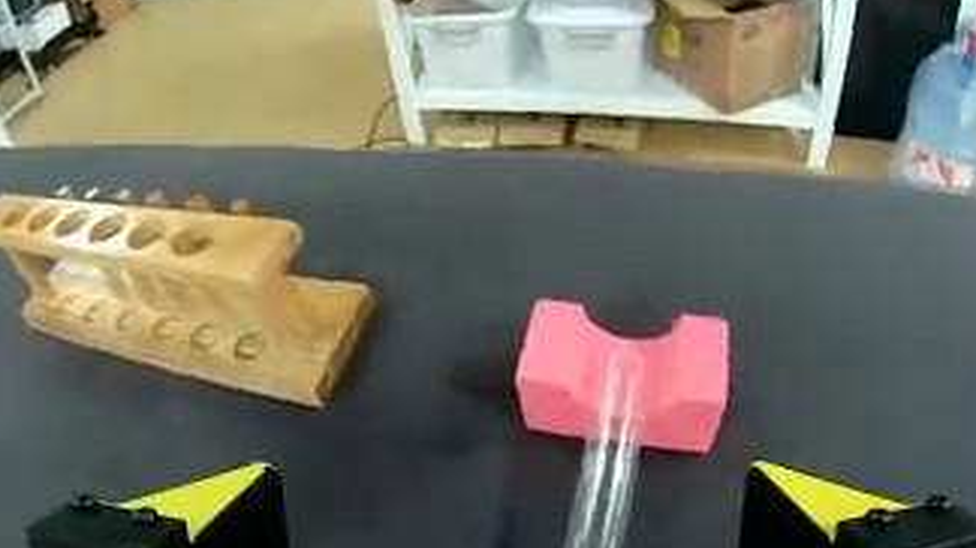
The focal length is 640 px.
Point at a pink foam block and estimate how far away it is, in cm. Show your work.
Position in the image: (564, 347)
Edges: (520, 365), (726, 388)
Apparent size = sqrt((726 - 520)**2 + (388 - 365)**2) = 207 px
Real size ~ 8.0 cm
Depth = focal length * real size / apparent size = 640 * 8.0 / 207 = 24.7 cm
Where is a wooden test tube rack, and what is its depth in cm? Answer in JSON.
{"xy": [131, 287], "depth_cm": 32.4}
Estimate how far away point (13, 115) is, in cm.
249.7
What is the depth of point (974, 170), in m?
1.312
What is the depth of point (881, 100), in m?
1.593
